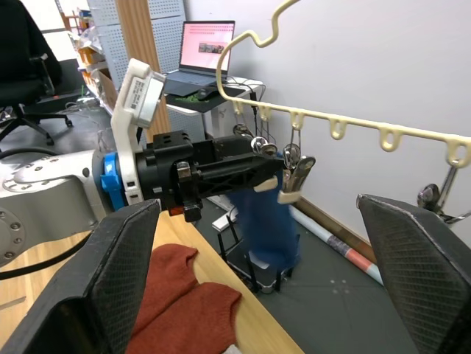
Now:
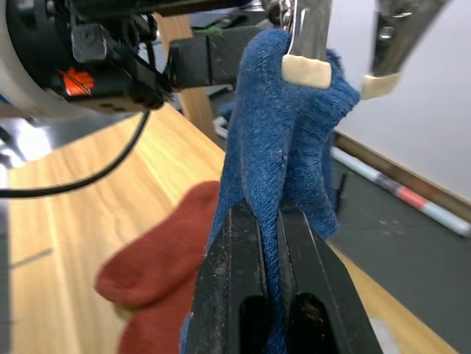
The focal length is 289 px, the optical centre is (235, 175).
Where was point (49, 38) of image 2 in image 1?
moved
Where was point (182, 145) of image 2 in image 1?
hidden
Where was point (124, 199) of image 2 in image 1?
hidden
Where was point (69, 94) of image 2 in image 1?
moved
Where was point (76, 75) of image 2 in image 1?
moved
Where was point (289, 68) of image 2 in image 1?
moved
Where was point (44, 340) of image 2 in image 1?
out of view
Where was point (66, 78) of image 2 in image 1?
moved
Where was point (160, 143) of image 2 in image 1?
hidden
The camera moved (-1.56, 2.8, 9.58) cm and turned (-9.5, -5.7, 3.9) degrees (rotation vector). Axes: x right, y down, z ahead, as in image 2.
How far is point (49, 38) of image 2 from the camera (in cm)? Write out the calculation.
In image 1: it moved, so can't triangulate
Depth by eye ~ 11.2 cm
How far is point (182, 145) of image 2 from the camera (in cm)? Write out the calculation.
In image 1: hidden, so can't triangulate
Depth by eye ~ 45.5 cm
